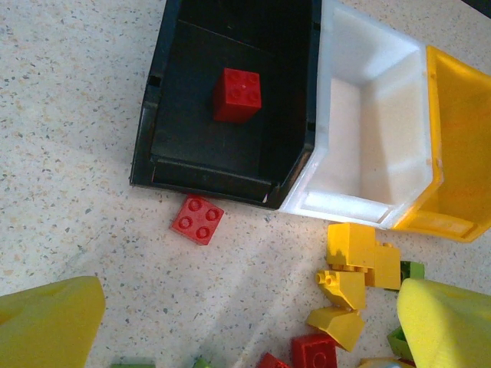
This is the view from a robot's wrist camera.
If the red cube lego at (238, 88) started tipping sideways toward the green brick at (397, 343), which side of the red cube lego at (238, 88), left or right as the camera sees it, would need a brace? Right
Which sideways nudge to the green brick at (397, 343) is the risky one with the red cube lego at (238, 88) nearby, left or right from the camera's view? Left
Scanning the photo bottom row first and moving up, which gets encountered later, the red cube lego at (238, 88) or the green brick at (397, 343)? The red cube lego
